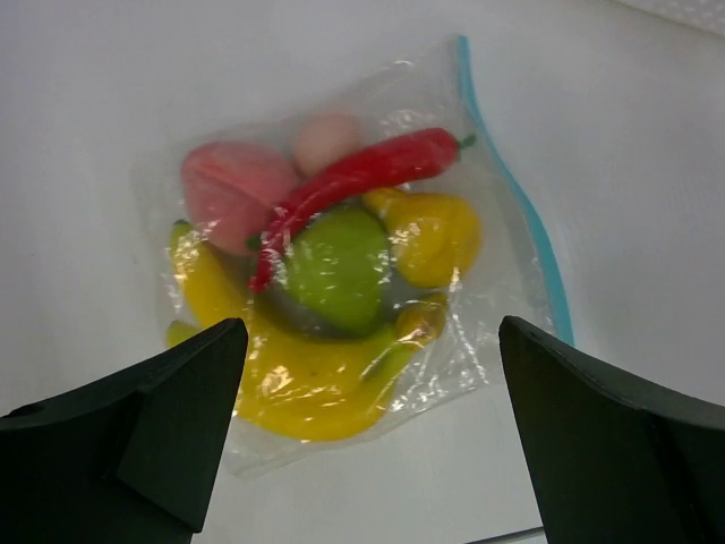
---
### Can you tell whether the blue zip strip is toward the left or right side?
right

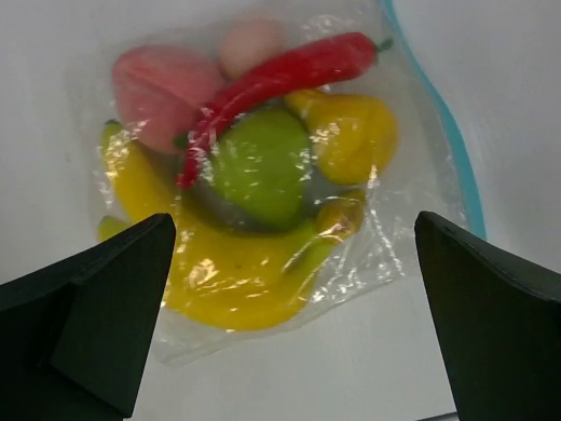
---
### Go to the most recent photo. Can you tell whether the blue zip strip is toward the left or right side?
right

